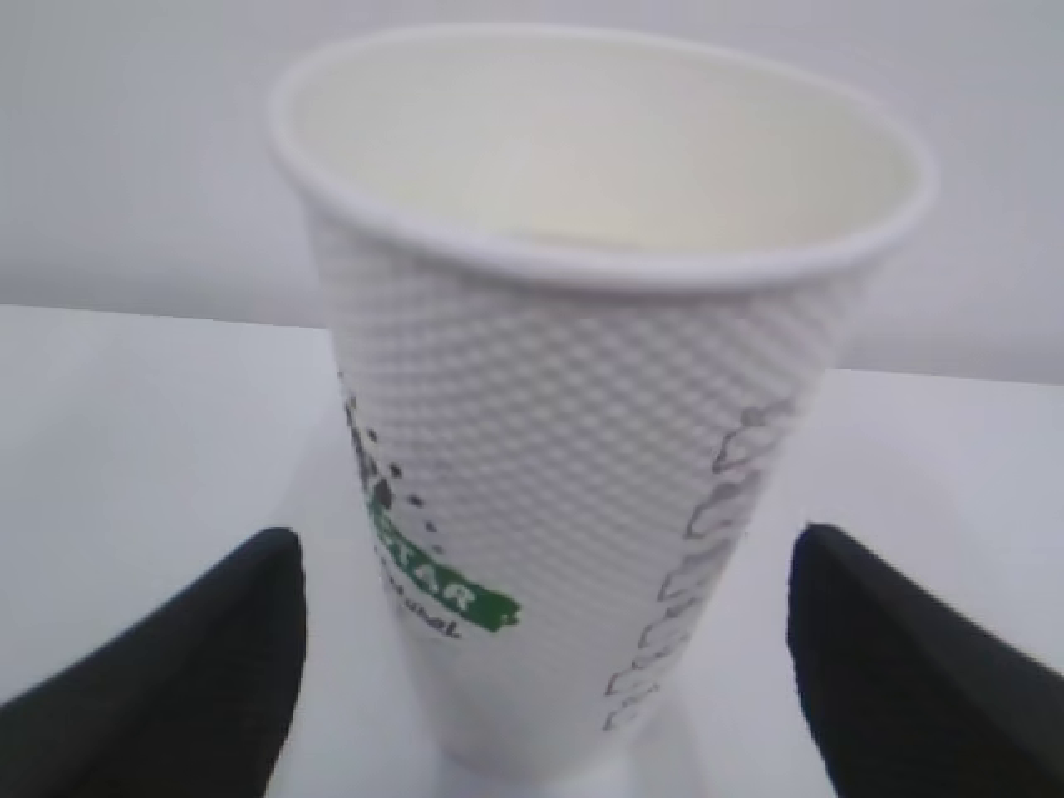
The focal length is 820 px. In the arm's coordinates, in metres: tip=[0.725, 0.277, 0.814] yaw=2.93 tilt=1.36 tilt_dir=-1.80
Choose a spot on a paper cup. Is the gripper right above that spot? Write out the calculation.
Paper cup: pixel (582, 418)
Going straight down, the gripper lands at: (524, 708)
Offset right in the picture: about -0.002 m
Offset up in the picture: about -0.015 m (measured in the arm's xy plane; from this camera angle, the point appears above the landing spot)
Picture right, in the arm's axes = (cos(yaw), sin(yaw)) = (cos(2.93), sin(2.93)) = (-0.978, 0.210)
Picture up, in the arm's axes = (-sin(yaw), cos(yaw)) = (-0.210, -0.978)
Move = offset right * picture right + offset up * picture up = -0.002 * (-0.978, 0.210) + (-0.015) * (-0.210, -0.978) = (0.005, 0.014) m
Target = tip + move = (0.725, 0.277) + (0.005, 0.014) = (0.730, 0.291) m
Length of the move = sqrt(0.005^2 + 0.014^2) = 0.015 m
Lined up (within 0.02 m)? 0.015 < 0.02, so yes
